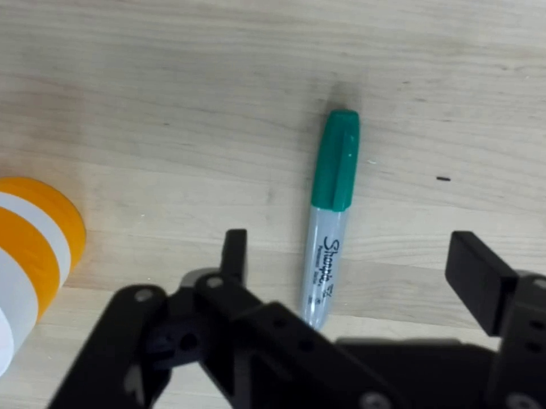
The pale barrel at (326, 261) has a depth from the camera of 24.3 centimeters.
Seen from the camera, of pixel (278, 254) and pixel (67, 44) the further one is pixel (278, 254).
In camera coordinates, pixel (157, 66) has a depth of 20.6 centimeters.
As far as I can tell, pixel (129, 145) is 22.3 centimeters from the camera.
Between pixel (95, 313) and the pale barrel at (326, 261), the distance is 15.3 centimeters.
The green marker at (331, 211) sits 22.8 centimeters from the camera.
Pixel (334, 174) has a depth from the camera of 21.9 centimeters.
